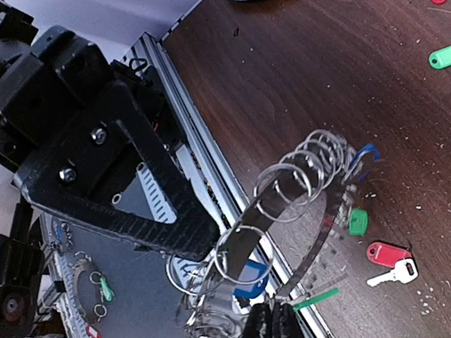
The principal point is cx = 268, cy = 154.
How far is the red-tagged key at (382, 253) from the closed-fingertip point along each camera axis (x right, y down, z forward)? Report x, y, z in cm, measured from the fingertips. (11.5, 4.8, 19.2)
